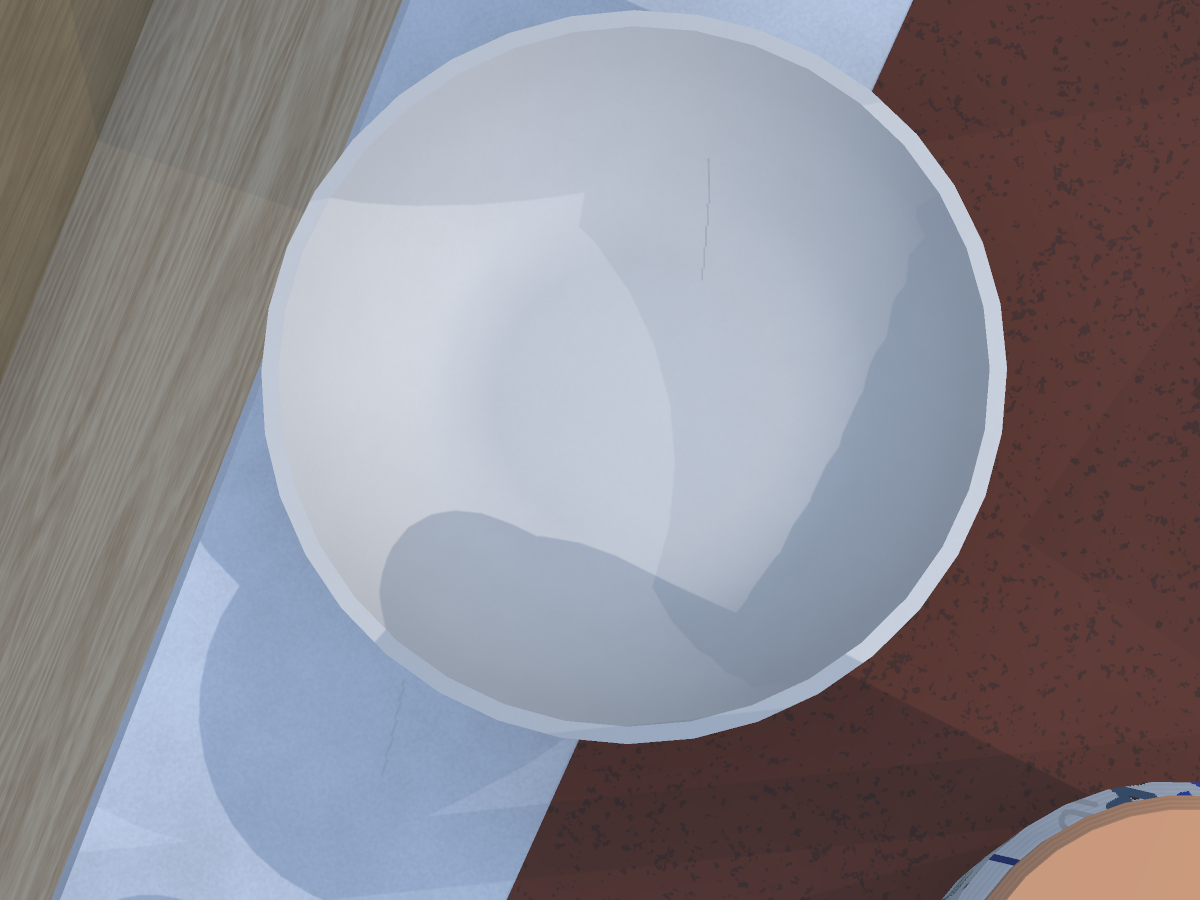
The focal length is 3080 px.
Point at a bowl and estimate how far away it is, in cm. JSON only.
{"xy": [634, 377], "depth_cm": 56.9}
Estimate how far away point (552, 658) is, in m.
0.549
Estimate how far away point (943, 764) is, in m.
0.557
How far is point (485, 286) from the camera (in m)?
0.574
